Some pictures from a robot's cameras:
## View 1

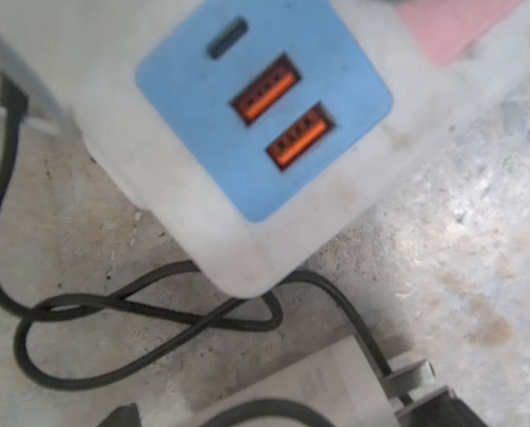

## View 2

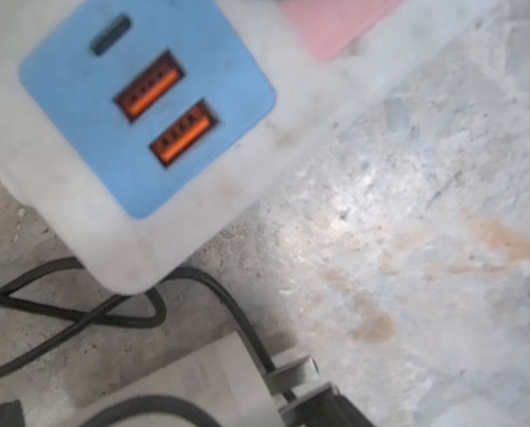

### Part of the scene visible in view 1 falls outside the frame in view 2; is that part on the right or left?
Left.

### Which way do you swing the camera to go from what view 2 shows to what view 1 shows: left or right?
Left.

